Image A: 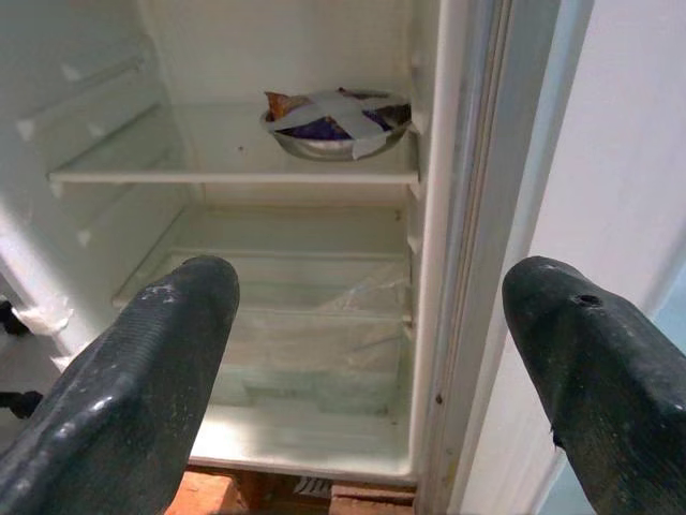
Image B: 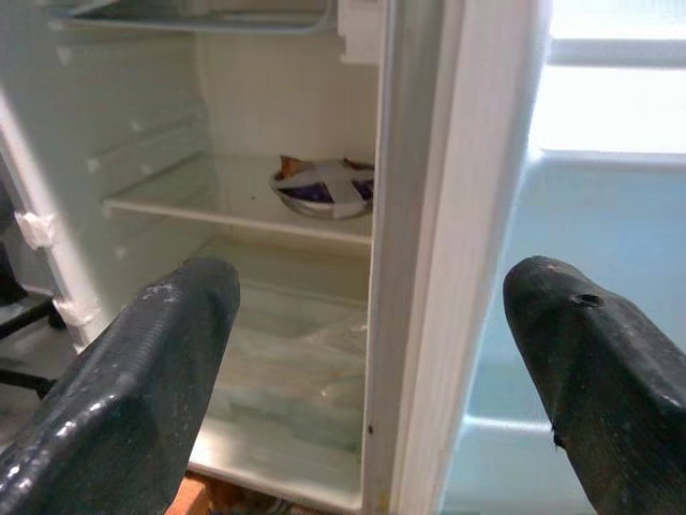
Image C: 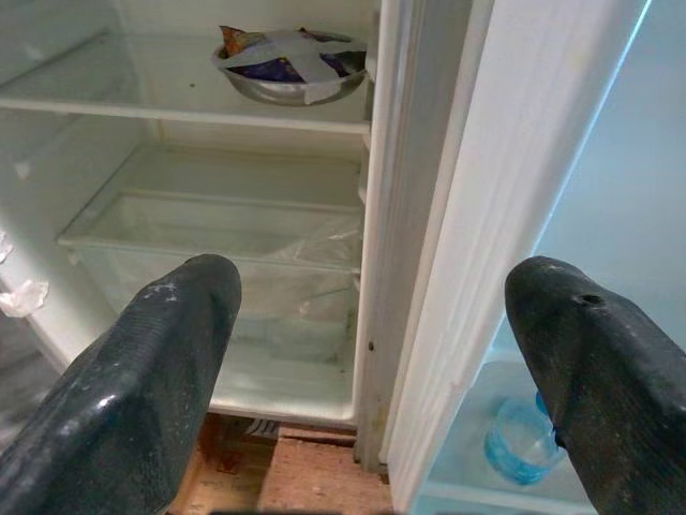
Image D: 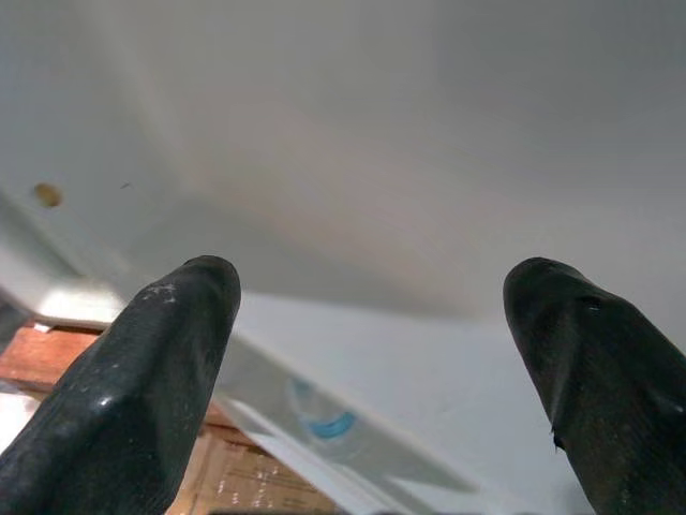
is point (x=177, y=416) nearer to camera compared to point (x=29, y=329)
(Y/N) Y
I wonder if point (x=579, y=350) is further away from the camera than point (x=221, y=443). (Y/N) N
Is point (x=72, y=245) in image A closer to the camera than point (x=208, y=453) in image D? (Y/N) Y
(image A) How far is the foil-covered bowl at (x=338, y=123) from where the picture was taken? 43.2 cm
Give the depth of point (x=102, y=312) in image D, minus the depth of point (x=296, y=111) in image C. 30.4 cm
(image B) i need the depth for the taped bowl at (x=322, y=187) 53.5 cm
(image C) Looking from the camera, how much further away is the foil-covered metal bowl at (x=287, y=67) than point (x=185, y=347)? 34.2 cm
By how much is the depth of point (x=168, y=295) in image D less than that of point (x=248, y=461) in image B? 62.0 cm
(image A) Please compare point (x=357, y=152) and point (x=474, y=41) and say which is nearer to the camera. point (x=474, y=41)
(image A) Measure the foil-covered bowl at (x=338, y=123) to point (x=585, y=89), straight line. 27.5 cm
